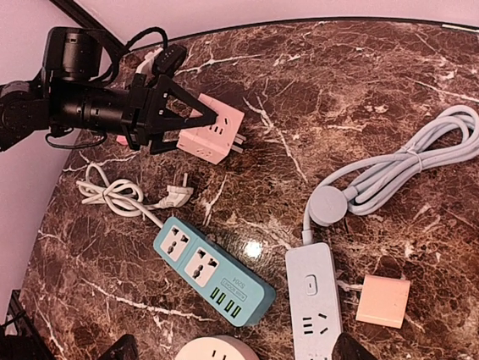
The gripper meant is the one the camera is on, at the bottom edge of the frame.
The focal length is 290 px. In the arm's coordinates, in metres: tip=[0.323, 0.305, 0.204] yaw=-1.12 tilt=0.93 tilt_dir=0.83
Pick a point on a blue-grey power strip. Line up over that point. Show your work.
Blue-grey power strip: at (317, 325)
Going straight down, the gripper lands at: (321, 329)
Offset right in the picture: about -0.003 m
Offset up in the picture: about 0.004 m
Picture right, in the arm's axes = (cos(yaw), sin(yaw)) = (cos(-1.12), sin(-1.12)) = (0.436, -0.900)
Picture up, in the arm's axes = (-sin(yaw), cos(yaw)) = (0.900, 0.436)
Move = offset right * picture right + offset up * picture up = -0.003 * (0.436, -0.900) + 0.004 * (0.900, 0.436) = (0.002, 0.004) m
Target = tip + move = (0.323, 0.305) + (0.002, 0.004) = (0.325, 0.309) m
Distance to move = sqrt(0.002^2 + 0.004^2) = 0.004 m
Lined up before the move (within 0.02 m)? 0.004 < 0.02, so yes
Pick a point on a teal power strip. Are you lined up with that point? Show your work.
Teal power strip: at (212, 269)
Going straight down, the gripper lands at: (321, 329)
Offset right in the picture: about -0.109 m
Offset up in the picture: about 0.065 m
Picture right, in the arm's axes = (cos(yaw), sin(yaw)) = (cos(-1.12), sin(-1.12)) = (0.436, -0.900)
Picture up, in the arm's axes = (-sin(yaw), cos(yaw)) = (0.900, 0.436)
Move = offset right * picture right + offset up * picture up = -0.109 * (0.436, -0.900) + 0.065 * (0.900, 0.436) = (0.011, 0.126) m
Target = tip + move = (0.323, 0.305) + (0.011, 0.126) = (0.334, 0.431) m
Distance to move = sqrt(0.011^2 + 0.126^2) = 0.126 m
Lined up (within 0.02 m)? 0.126 >= 0.02, so no
